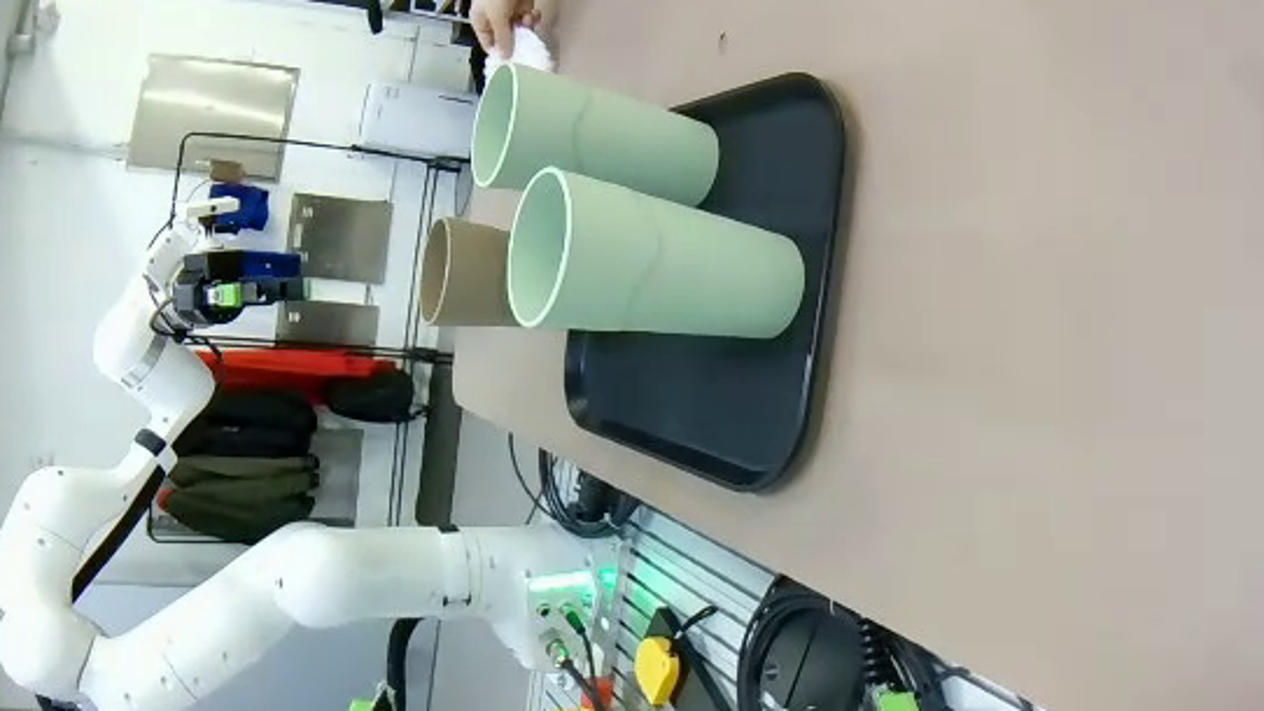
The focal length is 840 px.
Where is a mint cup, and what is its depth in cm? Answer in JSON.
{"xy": [542, 120], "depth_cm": 49.6}
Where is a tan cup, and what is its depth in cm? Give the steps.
Position in the image: (462, 269)
Edge pixels: (468, 222), (468, 325)
Size in pixels = 325 − 222 = 103 px
True size ≈ 7.9 cm
Distance = focal length × true size ÷ size in pixels = 840 × 7.9 ÷ 103 = 64.4 cm
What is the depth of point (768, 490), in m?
0.514
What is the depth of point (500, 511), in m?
3.727
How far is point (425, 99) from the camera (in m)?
3.919
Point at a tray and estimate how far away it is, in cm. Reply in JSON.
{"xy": [717, 409], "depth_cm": 56.8}
